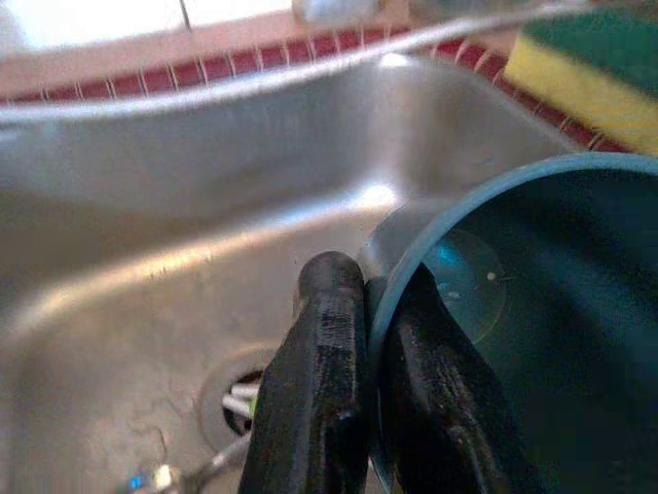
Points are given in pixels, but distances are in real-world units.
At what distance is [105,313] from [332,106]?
0.778 feet

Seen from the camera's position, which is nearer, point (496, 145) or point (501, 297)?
point (501, 297)

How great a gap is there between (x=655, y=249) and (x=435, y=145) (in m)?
0.249

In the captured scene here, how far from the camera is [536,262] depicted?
0.110m

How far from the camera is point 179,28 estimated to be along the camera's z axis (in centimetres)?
30.2

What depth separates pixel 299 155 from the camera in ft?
1.064

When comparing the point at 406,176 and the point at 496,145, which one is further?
the point at 406,176

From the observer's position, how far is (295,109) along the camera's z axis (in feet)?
0.959

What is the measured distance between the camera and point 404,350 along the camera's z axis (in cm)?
5.6

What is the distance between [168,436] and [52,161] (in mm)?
191

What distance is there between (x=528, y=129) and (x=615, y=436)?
193 mm

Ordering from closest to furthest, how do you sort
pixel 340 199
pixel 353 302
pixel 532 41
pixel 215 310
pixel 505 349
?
pixel 353 302, pixel 505 349, pixel 532 41, pixel 215 310, pixel 340 199

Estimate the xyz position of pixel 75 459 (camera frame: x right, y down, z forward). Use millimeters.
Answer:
(-164, 137, 261)

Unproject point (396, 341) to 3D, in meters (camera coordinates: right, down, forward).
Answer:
(0.009, 0.013, 0.058)

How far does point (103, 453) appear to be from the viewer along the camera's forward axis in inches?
10.36

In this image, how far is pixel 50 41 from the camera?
287 mm

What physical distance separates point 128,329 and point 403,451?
0.314m

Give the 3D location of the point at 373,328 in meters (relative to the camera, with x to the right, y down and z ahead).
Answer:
(0.006, 0.012, 0.060)

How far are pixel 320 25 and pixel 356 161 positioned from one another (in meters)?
0.104

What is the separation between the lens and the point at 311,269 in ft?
0.255

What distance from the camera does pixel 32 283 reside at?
0.969ft

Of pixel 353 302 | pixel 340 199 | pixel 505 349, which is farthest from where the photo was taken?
pixel 340 199

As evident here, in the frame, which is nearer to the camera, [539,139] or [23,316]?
[539,139]
